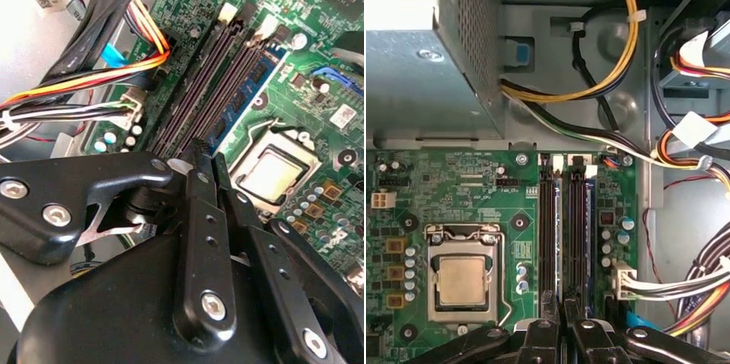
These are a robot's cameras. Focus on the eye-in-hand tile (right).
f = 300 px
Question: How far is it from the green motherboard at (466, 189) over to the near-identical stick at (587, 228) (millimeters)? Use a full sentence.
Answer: distance from the green motherboard at (466, 189) to the near-identical stick at (587, 228) is roughly 85 mm

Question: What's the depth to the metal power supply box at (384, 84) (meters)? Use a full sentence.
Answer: The metal power supply box at (384, 84) sits 0.100 m from the camera.

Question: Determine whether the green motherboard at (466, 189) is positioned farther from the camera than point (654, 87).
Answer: yep

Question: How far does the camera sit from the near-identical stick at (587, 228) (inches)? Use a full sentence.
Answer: Seen from the camera, the near-identical stick at (587, 228) lies at a depth of 7.5 in.

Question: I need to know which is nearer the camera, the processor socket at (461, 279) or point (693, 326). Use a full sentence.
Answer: Between the processor socket at (461, 279) and point (693, 326), the lens is nearest to point (693, 326).

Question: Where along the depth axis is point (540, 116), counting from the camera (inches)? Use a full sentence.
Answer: Seen from the camera, point (540, 116) lies at a depth of 7.8 in.

